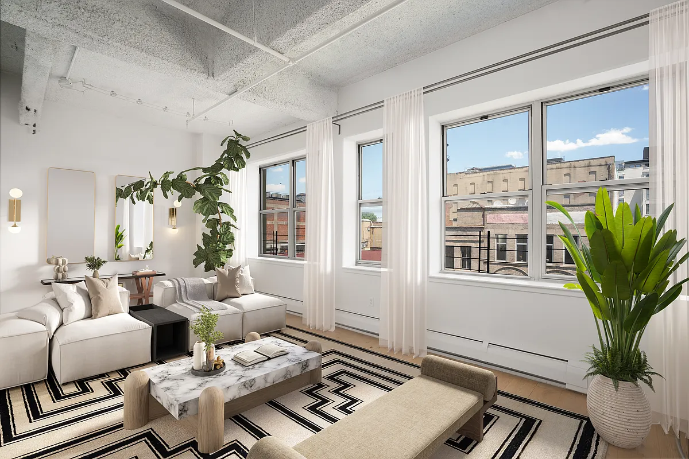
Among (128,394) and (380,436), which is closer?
(380,436)

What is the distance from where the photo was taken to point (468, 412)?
201cm

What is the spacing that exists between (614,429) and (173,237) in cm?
637

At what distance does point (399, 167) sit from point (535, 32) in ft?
5.53

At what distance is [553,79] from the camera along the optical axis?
305cm

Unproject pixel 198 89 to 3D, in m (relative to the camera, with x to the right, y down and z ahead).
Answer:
(-1.85, -1.79, 4.65)

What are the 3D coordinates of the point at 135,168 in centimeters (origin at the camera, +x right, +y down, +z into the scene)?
(-343, -101, 601)

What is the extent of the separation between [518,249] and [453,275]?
707 millimetres

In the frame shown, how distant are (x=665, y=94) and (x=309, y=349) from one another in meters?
3.16

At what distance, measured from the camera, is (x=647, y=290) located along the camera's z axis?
7.00ft

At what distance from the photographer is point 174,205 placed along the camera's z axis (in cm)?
577

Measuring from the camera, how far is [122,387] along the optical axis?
2988 millimetres

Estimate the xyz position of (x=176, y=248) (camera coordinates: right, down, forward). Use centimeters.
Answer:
(-297, 34, 647)

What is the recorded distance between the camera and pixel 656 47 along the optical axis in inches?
98.7

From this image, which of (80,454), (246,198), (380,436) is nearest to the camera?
(380,436)

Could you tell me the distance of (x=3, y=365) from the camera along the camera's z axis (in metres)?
2.84

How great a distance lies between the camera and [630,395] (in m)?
2.13

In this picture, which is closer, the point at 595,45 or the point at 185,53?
the point at 595,45

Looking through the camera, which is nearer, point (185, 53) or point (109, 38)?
point (109, 38)

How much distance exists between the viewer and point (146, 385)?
2.35 metres

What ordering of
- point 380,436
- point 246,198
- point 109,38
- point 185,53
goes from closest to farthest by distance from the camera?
1. point 380,436
2. point 109,38
3. point 185,53
4. point 246,198

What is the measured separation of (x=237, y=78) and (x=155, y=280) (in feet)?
13.6

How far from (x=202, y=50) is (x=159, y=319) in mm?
2698
